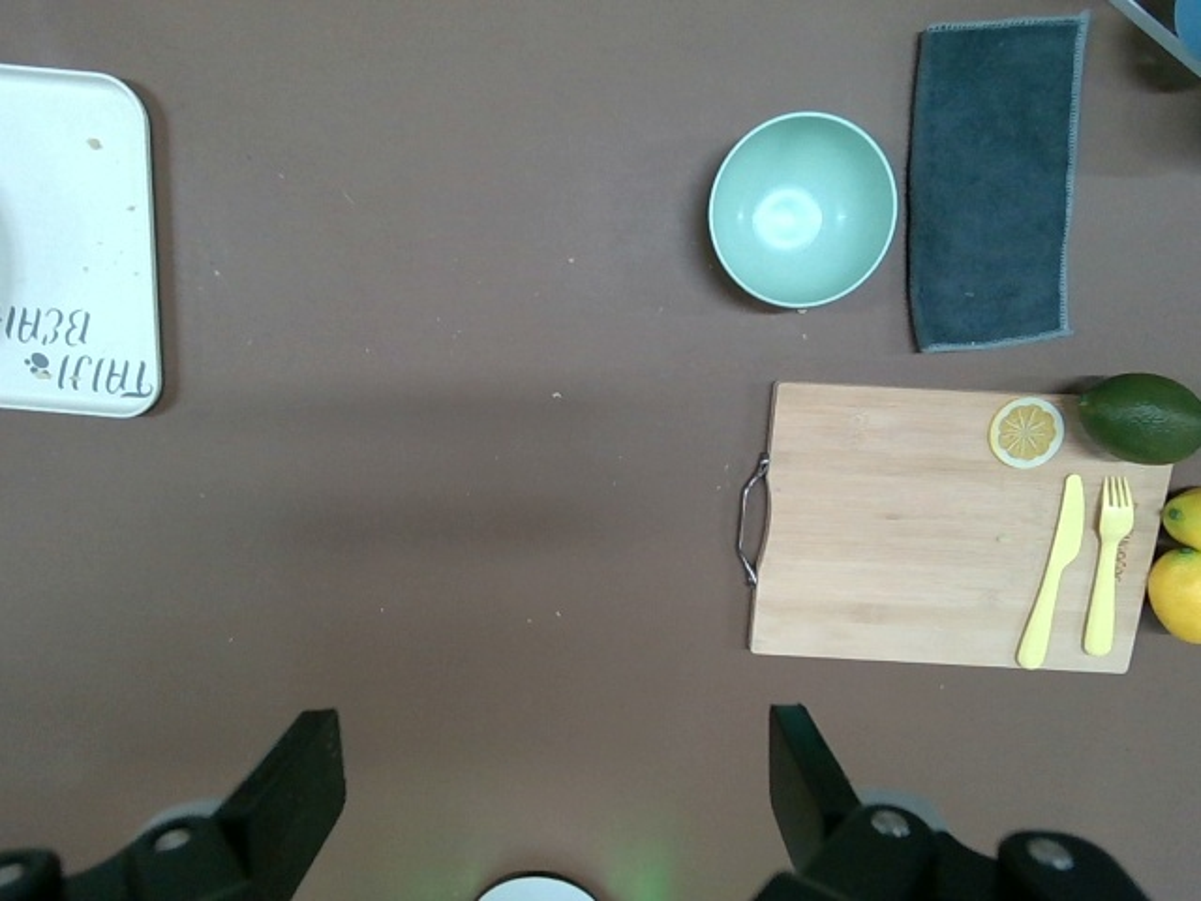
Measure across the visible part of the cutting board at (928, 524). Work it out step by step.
Physical span: about 32.3 cm
Opposite edges: (768, 516), (1154, 537)
Apparent span = sqrt((1154 - 768)^2 + (537 - 516)^2) = 387 px
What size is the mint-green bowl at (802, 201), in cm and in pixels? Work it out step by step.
Physical span: about 13.3 cm
Opposite edges: (734, 278), (871, 142)
Apparent span = sqrt((871 - 734)^2 + (278 - 142)^2) = 193 px
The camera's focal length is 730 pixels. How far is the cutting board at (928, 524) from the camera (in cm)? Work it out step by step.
Distance = focal length * physical span / apparent span = 730 * 32.3 / 387 = 60.9 cm
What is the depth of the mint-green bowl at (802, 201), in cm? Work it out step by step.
Distance = focal length * physical span / apparent span = 730 * 13.3 / 193 = 50.3 cm
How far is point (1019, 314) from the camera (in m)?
0.573
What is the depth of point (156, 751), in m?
0.677
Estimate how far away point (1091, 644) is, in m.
0.617
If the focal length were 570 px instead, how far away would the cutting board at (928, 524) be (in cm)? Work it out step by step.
Distance = focal length * physical span / apparent span = 570 * 32.3 / 387 = 47.6 cm
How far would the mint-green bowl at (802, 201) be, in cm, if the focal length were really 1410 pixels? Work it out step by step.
Distance = focal length * physical span / apparent span = 1410 * 13.3 / 193 = 97.2 cm
